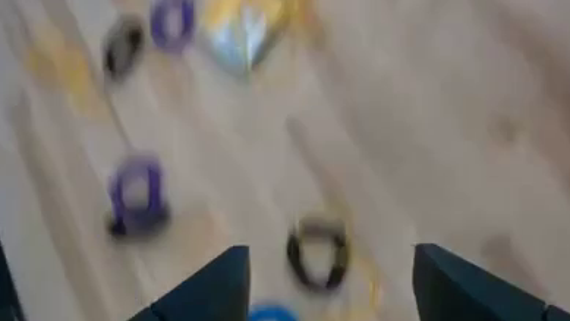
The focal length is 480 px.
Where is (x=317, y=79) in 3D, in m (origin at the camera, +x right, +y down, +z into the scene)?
(0.025, -0.062, 0.374)

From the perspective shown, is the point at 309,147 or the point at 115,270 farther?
the point at 115,270

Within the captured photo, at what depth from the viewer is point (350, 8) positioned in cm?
37.4

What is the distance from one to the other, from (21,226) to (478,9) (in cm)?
46.0

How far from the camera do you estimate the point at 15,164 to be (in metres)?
0.503

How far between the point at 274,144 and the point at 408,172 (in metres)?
0.107

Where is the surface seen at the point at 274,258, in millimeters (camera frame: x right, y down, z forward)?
(-8, 75, 359)

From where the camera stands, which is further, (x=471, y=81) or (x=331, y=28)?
(x=331, y=28)

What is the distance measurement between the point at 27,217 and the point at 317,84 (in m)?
0.325

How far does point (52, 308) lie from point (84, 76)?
0.742 ft

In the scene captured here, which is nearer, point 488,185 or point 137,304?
point 488,185

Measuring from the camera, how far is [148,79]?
0.447m

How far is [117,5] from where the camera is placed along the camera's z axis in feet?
1.584

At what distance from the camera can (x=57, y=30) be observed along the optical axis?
51.4cm

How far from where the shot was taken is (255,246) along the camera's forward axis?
368mm

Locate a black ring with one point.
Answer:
(317,255)

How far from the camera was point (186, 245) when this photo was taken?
0.395m

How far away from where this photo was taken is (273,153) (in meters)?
0.378
